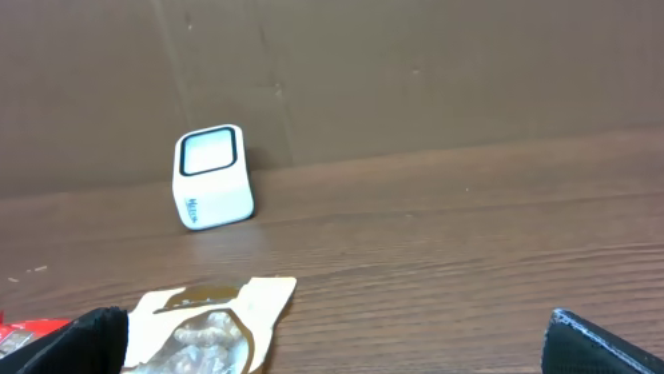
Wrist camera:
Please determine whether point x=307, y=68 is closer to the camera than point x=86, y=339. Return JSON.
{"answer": false}

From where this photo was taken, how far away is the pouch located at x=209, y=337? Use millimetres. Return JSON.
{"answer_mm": 331}

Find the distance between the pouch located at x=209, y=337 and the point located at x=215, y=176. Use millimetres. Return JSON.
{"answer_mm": 232}

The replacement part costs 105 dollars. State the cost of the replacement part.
The replacement part costs 105 dollars.

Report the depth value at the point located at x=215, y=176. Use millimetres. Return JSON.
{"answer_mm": 520}

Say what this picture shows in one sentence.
A small white device with a dark-framed square on its face and some packages sit on a brown wood-grain surface, with dark gripper tips at the bottom edge.

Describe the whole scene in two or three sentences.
A brown wood-grain surface stretches in front of a plain brownish backdrop, with a small white rounded device standing towards the left. In the lower left are a white and brown package with a clear window and part of a red package. Dark gripper tips are visible at the bottom left and bottom right, and the right side of the surface is mostly empty.

